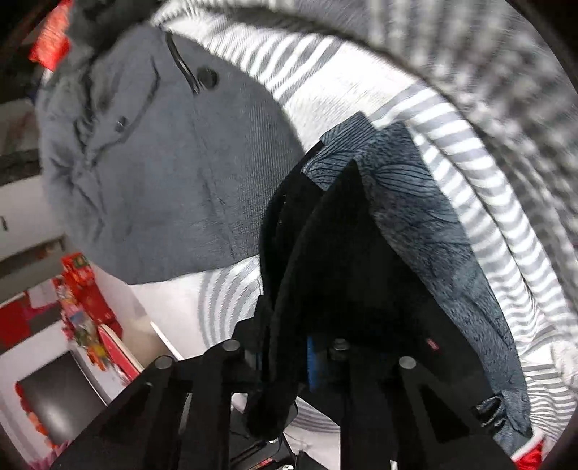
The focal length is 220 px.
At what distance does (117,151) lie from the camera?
0.184 metres

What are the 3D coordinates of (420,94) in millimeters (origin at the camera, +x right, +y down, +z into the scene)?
(78, -86, 87)

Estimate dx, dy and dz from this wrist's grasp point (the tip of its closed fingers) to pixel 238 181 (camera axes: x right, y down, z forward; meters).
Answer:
(-0.032, -0.079, 0.016)

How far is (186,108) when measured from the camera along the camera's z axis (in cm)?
14.2

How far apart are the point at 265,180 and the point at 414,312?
12.7 centimetres

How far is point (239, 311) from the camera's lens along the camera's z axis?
184 millimetres

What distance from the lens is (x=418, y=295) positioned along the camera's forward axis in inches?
4.57

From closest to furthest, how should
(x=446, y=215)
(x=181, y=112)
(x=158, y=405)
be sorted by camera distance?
(x=158, y=405), (x=446, y=215), (x=181, y=112)

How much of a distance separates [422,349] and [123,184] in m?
0.315

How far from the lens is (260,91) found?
12.1 centimetres

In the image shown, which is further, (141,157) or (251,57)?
(141,157)

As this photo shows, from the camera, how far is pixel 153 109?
15.3cm

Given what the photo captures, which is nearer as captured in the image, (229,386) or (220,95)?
(229,386)

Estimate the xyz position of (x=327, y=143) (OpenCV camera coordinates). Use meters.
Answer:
(0.024, -0.054, 0.110)

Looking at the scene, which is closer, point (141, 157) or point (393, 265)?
point (393, 265)

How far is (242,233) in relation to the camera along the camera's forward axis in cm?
15.7

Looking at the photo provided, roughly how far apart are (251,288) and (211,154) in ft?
0.347

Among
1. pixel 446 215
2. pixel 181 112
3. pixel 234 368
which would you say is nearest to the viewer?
pixel 234 368

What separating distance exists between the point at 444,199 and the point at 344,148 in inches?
2.56

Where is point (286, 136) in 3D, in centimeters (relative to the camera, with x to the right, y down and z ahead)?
(0.1, -6.5, 12.5)

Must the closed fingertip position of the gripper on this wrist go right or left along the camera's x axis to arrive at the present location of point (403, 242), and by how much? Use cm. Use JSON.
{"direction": "right", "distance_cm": 6.8}

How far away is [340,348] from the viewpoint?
78mm

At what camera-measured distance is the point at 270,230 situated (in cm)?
12.6

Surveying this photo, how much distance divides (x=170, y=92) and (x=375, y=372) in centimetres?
23.6

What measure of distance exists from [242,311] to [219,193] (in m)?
0.099

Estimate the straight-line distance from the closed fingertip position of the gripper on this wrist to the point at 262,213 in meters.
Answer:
0.060

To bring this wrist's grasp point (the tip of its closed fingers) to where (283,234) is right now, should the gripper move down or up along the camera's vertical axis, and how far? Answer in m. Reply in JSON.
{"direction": "up", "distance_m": 0.041}
